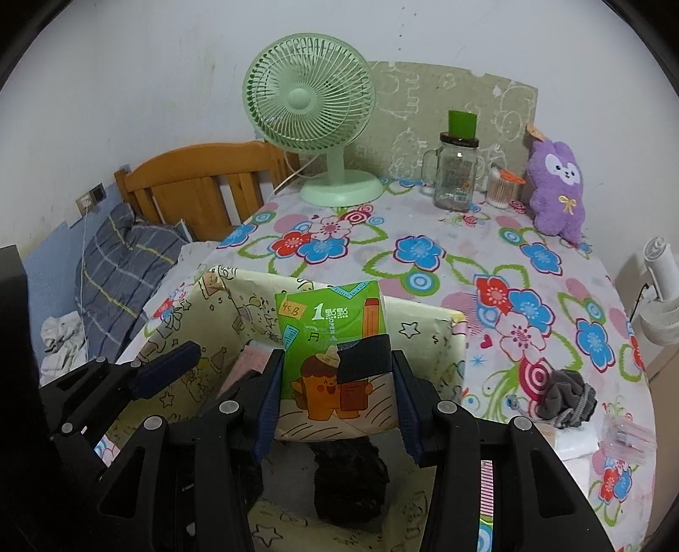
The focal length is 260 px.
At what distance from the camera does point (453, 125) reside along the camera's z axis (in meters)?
0.36

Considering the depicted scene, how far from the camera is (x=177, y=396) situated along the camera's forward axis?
6.27 inches

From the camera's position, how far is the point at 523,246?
1.183ft

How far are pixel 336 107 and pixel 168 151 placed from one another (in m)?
0.75

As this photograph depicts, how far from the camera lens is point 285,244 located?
1.312 feet

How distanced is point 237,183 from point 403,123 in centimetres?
48.9

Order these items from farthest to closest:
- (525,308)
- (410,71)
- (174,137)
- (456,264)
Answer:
(174,137)
(410,71)
(456,264)
(525,308)

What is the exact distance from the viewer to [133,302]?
0.64m

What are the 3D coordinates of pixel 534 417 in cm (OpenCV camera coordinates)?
(18.1, 12.7, 16.5)

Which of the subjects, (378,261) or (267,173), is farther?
(267,173)

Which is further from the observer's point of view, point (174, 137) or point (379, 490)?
point (174, 137)

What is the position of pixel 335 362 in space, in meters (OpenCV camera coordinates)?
(-0.002, 0.036, 0.105)

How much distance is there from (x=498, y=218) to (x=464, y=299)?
255mm

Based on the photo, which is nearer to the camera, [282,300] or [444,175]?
[282,300]

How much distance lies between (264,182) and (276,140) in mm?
325

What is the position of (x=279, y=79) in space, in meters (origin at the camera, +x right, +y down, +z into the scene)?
(-0.089, -0.297, 0.307)

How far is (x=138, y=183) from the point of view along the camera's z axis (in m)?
0.83

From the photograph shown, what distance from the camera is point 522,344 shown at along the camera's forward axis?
22.9 cm

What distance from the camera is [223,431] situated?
62mm

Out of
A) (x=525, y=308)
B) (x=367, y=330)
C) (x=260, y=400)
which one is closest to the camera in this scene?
(x=260, y=400)

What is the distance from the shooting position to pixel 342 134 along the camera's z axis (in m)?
0.38

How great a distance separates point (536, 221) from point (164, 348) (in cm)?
58.4

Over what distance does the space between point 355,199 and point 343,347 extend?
41.5cm
